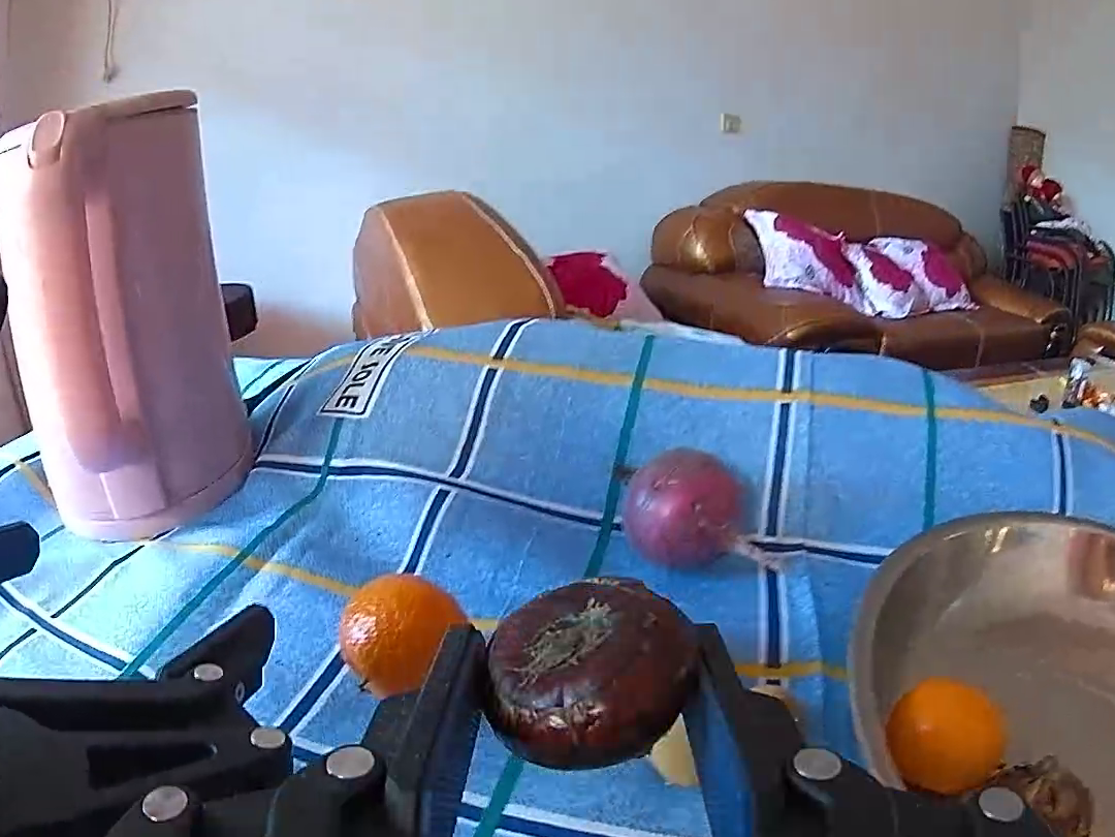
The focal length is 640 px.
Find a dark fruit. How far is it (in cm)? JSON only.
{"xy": [594, 672], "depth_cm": 9.8}
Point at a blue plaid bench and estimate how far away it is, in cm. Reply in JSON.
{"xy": [530, 408], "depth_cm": 33.0}
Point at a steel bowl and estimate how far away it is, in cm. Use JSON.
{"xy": [1087, 584], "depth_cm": 22.3}
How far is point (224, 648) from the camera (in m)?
0.14
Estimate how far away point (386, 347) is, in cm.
36.8
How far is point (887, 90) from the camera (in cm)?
263.3
